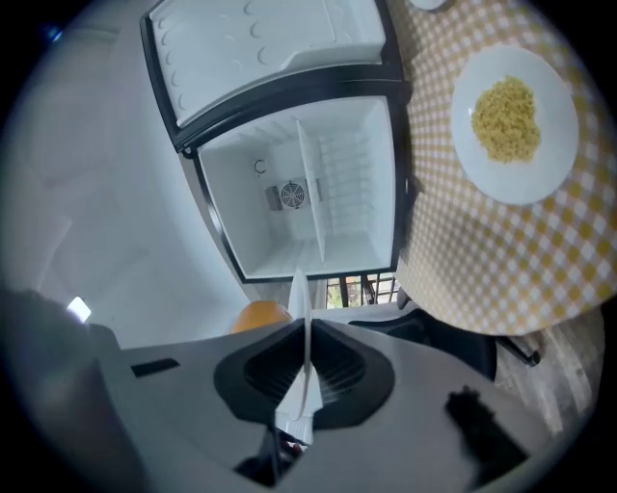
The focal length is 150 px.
### Looking at this photo, is pixel (x=287, y=227) or pixel (x=409, y=134) farther from where the picture was taken?
pixel (x=287, y=227)

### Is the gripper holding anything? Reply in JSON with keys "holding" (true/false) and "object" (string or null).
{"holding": false, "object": null}

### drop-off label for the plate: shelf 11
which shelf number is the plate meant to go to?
shelf 11

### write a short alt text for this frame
Wrist camera view of an open, empty cooler box beside a table with a checkered cloth and a plate of food.

### How far is the mini fridge seen at (x=337, y=192) located from pixel (x=390, y=181) in inches? Digits only.
9.3

### Estimate how far from the lens the mini fridge seen at (x=337, y=192) is. (in inches) Digits only.
19.1

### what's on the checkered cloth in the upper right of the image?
It's a white plate with a pile of yellow food that looks like noodles.

